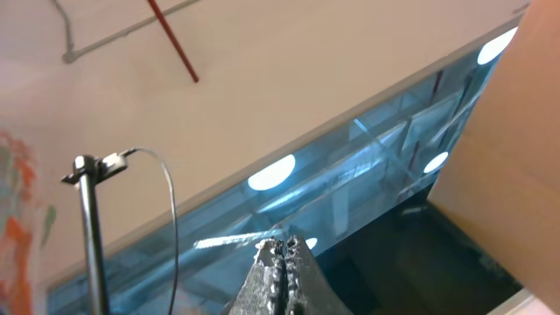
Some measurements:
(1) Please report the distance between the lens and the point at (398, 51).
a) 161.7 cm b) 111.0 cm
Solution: a
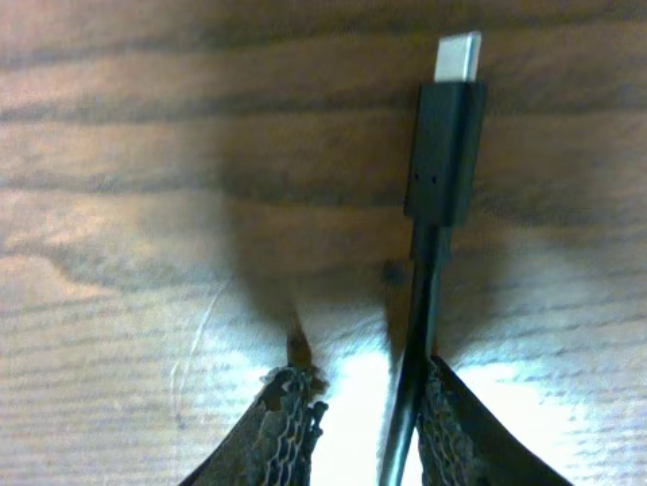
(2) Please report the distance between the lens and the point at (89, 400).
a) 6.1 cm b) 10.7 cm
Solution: b
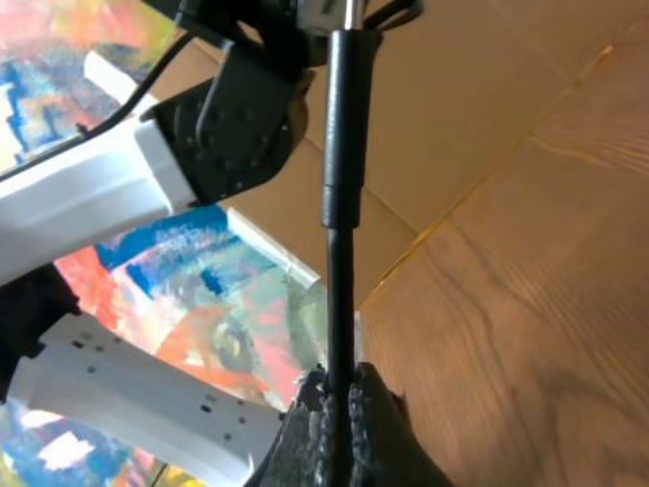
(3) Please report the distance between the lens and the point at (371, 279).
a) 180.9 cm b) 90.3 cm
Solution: b
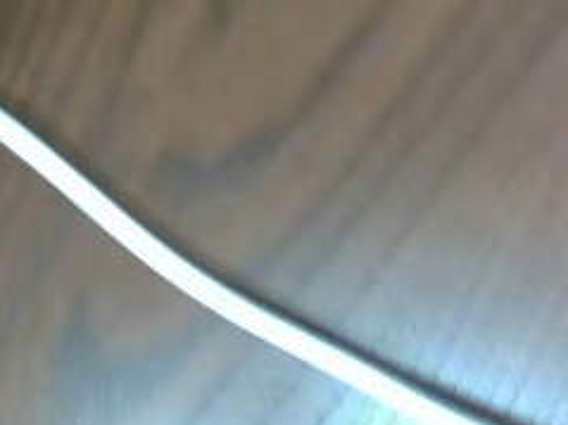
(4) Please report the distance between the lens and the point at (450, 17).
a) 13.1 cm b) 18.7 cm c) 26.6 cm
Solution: c
